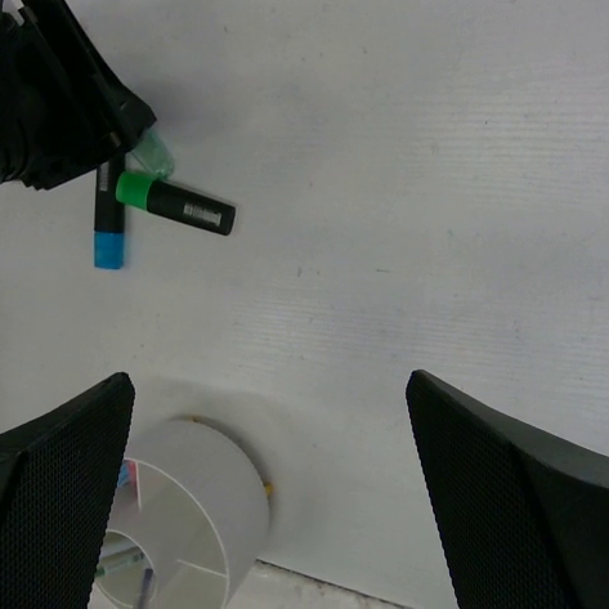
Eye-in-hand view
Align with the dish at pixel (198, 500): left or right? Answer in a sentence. Compared with the jaws, the dish at pixel (198, 500) is off to the left.
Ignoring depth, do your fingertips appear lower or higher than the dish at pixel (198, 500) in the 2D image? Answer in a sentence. In the 2D image, the fingertips appear higher than the dish at pixel (198, 500).
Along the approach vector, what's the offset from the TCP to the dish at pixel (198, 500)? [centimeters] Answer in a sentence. Projected onto the approach axis, the distance from the fingertips to the dish at pixel (198, 500) comes to 4.0 cm.
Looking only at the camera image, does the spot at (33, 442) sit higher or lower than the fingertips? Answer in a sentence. The spot at (33, 442) is lower in the camera image.
